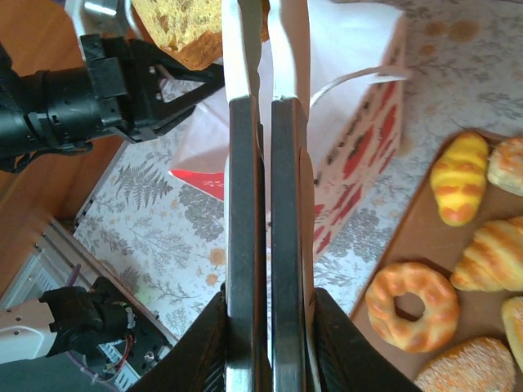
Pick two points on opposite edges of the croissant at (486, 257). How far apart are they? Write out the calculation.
Physical size ~ 7.7 cm
Endpoints: (486, 223), (486, 291)
Apparent size = 291 - 223 = 68 px
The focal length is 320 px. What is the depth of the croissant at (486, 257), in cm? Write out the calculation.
Distance from the camera = focal length * physical size / apparent size = 320 * 7.7 / 68 = 36.2 cm
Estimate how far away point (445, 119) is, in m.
0.452
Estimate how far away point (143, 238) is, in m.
0.605
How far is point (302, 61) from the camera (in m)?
0.096
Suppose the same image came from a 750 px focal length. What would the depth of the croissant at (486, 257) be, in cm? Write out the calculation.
Distance from the camera = focal length * physical size / apparent size = 750 * 7.7 / 68 = 84.9 cm
